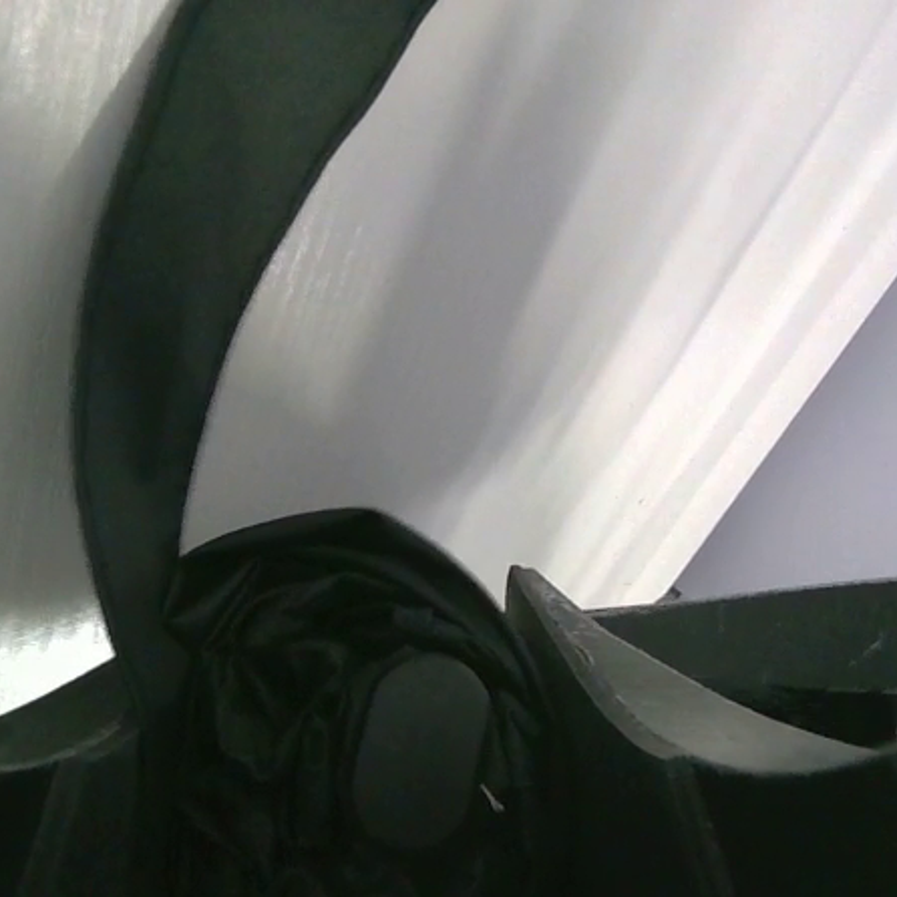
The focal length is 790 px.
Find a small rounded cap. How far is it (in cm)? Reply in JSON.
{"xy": [421, 751], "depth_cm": 8.9}
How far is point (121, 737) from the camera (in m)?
0.073
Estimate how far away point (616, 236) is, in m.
0.183
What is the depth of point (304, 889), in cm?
8.6
